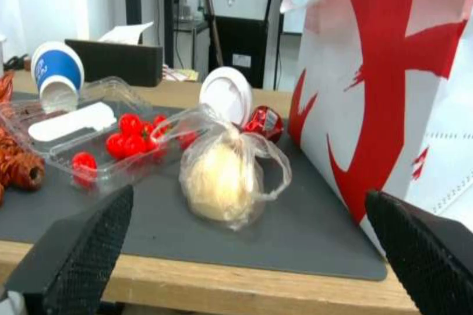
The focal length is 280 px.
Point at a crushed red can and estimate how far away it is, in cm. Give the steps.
Location: (264, 122)
Endpoints: (251, 116), (282, 131)
Span in pixels = √((282 - 251)² + (131 - 116)²) = 34 px
Real span ≈ 5.3 cm
Distance from the camera = focal length × real span / span in pixels = 280 × 5.3 / 34 = 43.6 cm
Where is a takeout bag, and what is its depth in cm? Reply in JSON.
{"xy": [398, 92], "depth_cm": 24.5}
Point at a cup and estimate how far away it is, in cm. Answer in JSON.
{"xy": [57, 67], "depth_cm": 51.2}
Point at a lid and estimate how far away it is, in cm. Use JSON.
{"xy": [226, 92], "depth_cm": 46.6}
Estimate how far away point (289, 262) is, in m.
0.27
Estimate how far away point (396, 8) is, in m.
0.24
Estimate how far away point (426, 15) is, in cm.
21.9
